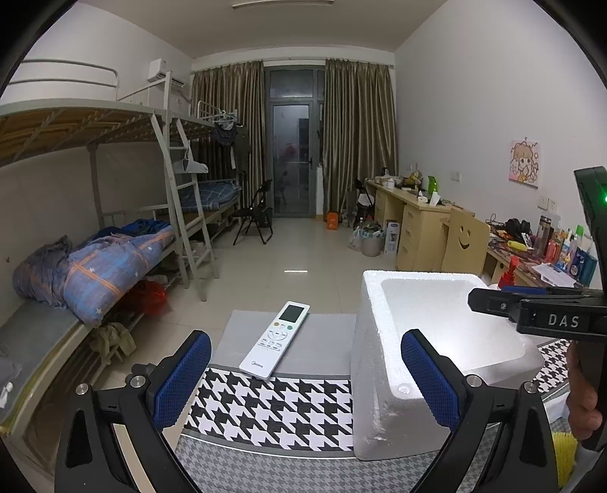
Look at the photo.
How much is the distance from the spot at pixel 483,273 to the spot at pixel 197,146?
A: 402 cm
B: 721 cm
A
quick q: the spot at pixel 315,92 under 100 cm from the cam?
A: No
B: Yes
A
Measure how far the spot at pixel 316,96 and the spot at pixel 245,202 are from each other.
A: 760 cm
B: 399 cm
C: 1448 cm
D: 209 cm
D
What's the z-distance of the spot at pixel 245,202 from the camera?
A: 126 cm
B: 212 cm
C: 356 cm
C
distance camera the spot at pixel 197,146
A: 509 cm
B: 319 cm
B
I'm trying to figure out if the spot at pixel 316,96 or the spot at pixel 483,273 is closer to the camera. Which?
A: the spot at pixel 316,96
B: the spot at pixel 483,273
B
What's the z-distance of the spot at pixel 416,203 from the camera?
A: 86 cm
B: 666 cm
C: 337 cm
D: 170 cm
D
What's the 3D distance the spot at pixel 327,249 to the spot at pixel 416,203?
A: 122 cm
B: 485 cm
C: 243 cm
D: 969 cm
A
